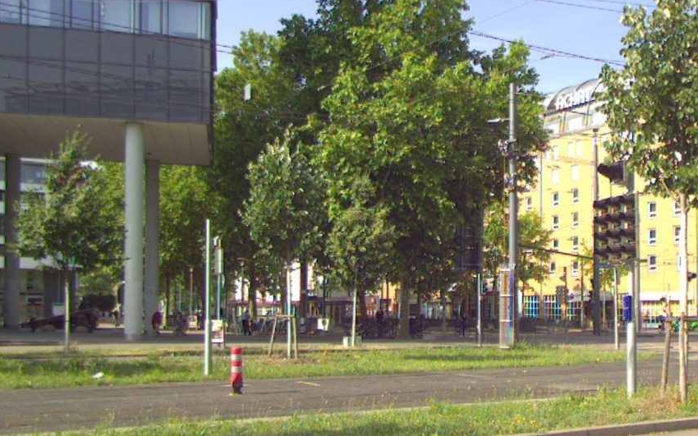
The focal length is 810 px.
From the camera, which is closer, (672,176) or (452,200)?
(672,176)

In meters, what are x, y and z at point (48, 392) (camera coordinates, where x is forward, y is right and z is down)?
(14.58, -5.26, 2.97)

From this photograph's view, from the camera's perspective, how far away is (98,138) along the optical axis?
44.6m

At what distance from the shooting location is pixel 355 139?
3937 cm

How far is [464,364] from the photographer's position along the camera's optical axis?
21217mm

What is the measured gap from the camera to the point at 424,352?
2430 cm

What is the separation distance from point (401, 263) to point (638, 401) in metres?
33.8

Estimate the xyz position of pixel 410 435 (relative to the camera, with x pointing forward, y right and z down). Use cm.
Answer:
(795, 63, 210)

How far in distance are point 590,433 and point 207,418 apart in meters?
5.13

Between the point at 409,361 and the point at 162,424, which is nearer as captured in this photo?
the point at 162,424

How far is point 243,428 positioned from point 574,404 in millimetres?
4265

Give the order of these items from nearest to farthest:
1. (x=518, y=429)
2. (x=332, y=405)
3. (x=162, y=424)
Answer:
1. (x=518, y=429)
2. (x=162, y=424)
3. (x=332, y=405)

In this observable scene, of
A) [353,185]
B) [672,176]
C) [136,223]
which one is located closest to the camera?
[672,176]

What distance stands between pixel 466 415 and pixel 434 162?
3105 centimetres

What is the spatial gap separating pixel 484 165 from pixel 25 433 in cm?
3991

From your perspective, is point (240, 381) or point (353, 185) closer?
point (240, 381)

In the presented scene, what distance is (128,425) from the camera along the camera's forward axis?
970cm

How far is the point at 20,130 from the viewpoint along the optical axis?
43.0 metres

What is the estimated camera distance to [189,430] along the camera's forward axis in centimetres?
879

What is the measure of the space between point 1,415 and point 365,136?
29.8m

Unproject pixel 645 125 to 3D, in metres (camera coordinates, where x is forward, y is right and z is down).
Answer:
(11.05, 4.12, -1.24)

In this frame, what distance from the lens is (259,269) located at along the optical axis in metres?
66.6

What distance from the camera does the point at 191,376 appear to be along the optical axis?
17626 millimetres
